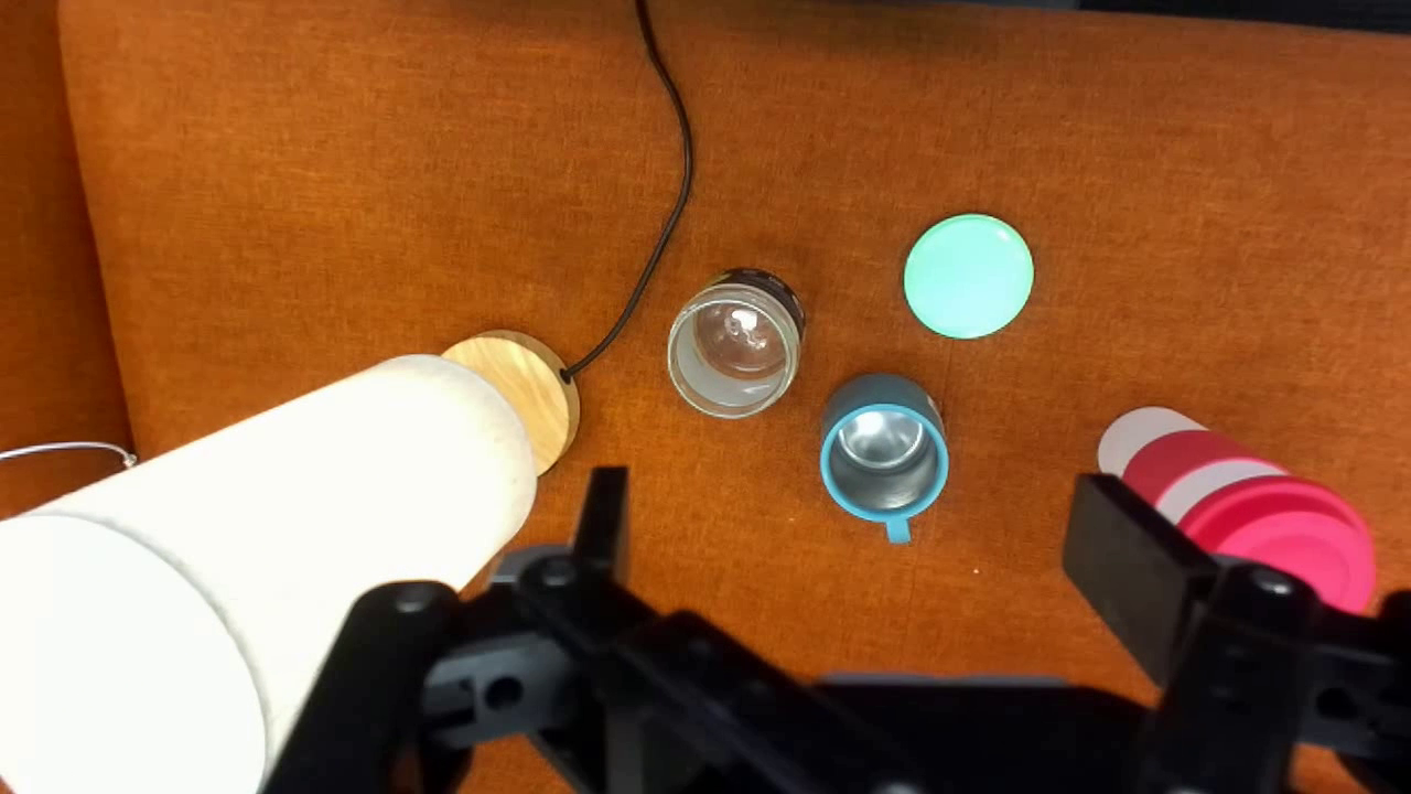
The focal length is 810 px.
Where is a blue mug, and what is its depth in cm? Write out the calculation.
Location: (883, 496)
Edge pixels: (843, 508), (923, 389)
Apparent size = √((923 - 843)² + (508 - 389)²) = 143 px
Physical size ≈ 9.9 cm
Depth = focal length × physical size / apparent size = 810 × 9.9 / 143 = 56.1 cm
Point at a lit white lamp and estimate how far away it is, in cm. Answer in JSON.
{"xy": [332, 518], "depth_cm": 36.1}
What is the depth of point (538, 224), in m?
0.623
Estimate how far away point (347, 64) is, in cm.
62.8
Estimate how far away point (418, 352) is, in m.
0.678
